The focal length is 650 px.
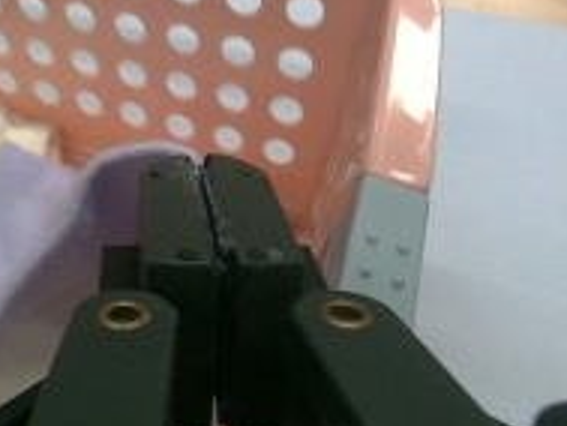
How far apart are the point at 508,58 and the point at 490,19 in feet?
0.080

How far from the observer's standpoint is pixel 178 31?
0.165 meters

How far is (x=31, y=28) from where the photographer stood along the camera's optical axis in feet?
0.572

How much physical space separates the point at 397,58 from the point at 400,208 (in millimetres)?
35

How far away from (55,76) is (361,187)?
119 mm

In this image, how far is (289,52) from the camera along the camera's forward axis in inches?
6.40

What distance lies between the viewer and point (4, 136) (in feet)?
0.628

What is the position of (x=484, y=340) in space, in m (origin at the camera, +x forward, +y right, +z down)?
(0.187, 0.051, 0.033)

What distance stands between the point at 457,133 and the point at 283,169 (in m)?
0.075

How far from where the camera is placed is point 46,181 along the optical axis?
166 millimetres

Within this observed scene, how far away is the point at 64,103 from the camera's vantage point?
7.58 inches

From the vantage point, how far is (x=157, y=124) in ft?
0.624

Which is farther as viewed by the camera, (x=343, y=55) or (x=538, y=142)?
(x=538, y=142)

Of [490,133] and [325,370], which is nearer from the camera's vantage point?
[325,370]

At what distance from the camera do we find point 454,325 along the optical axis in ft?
0.620

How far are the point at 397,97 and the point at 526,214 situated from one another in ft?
0.369

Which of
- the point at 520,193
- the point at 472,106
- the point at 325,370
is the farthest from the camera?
the point at 472,106

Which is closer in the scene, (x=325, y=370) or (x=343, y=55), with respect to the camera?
(x=325, y=370)

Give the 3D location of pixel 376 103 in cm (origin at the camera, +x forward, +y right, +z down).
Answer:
(11.8, 1.5, -1.9)

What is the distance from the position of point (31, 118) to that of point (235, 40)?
0.262ft

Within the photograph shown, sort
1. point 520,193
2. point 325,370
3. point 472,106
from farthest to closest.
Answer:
1. point 472,106
2. point 520,193
3. point 325,370

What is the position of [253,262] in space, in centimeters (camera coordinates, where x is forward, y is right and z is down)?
(7.7, -0.4, 0.6)

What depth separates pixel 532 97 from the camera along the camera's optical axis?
25.0cm
